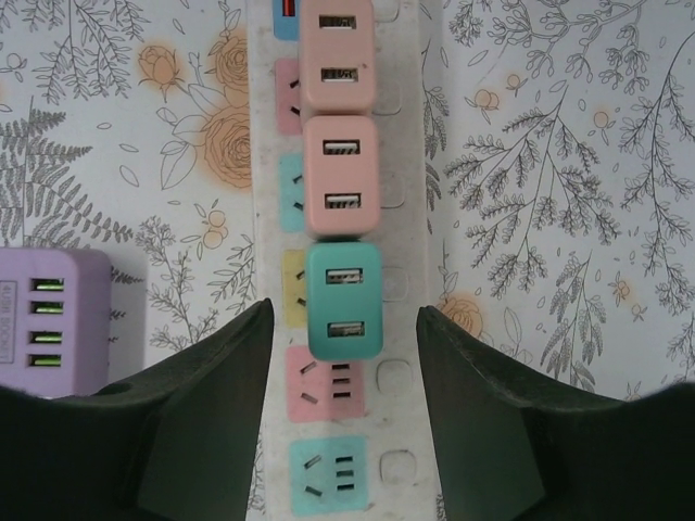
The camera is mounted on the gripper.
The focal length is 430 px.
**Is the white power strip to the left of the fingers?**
No

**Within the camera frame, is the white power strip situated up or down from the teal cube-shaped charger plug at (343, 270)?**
Down

